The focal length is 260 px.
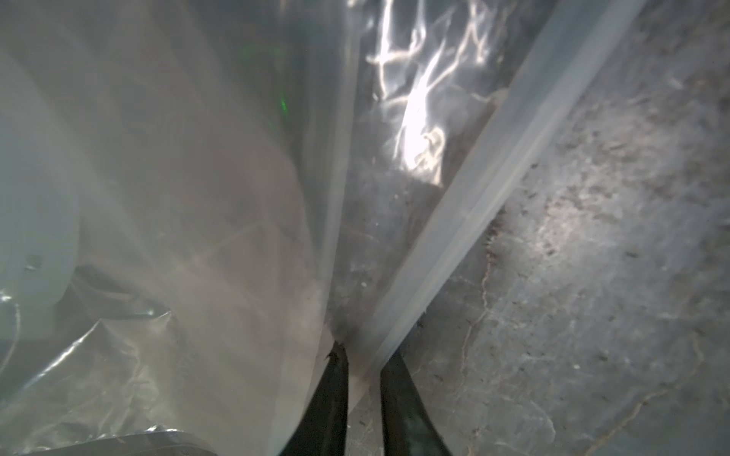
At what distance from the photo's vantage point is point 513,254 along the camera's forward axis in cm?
7.2

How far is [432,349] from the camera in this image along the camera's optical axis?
9.0 cm

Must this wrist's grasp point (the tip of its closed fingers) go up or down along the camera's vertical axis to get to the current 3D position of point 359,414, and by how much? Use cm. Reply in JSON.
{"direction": "down", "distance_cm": 3.1}

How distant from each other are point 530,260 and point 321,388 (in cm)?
6.8

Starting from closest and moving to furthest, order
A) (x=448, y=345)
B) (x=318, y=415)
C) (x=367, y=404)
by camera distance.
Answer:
(x=318, y=415) < (x=448, y=345) < (x=367, y=404)

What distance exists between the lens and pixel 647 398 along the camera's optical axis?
0.244 feet

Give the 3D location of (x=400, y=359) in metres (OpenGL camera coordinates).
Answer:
(0.012, -0.044, -0.084)

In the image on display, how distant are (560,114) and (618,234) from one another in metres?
0.032

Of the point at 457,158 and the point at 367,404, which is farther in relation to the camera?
the point at 367,404

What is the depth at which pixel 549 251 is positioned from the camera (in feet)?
0.226

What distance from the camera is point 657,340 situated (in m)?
0.068

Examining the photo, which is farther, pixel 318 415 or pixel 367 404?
pixel 367 404

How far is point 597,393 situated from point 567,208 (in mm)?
58

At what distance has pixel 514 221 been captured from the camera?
6.9 cm

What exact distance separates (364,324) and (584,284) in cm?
6.9

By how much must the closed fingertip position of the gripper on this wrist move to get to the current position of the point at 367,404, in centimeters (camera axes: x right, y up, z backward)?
(0.1, -2.4, -1.4)

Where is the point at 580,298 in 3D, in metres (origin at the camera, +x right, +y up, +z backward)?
(0.060, -0.021, -0.071)

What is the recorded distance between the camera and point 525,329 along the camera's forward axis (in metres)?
0.078

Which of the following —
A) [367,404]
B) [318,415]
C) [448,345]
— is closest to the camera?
[318,415]

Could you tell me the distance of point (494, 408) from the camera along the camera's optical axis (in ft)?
0.299

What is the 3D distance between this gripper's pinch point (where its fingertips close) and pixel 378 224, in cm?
5.0

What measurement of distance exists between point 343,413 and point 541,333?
0.208 ft

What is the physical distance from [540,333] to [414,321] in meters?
0.038

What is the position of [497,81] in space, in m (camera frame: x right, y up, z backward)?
(0.032, 0.031, -0.062)

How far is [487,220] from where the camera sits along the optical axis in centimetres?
7.2
